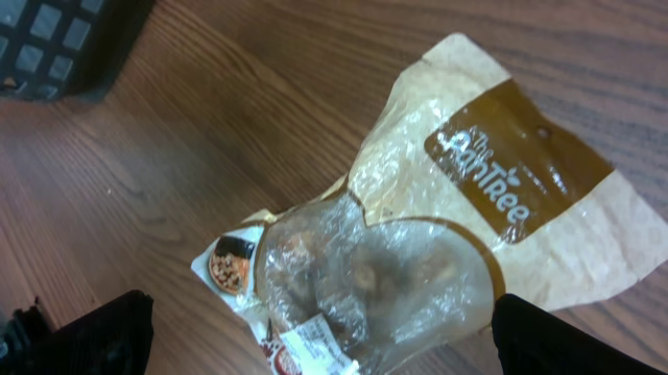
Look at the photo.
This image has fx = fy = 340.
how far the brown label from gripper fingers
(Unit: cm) Looks like 12.5 cm.
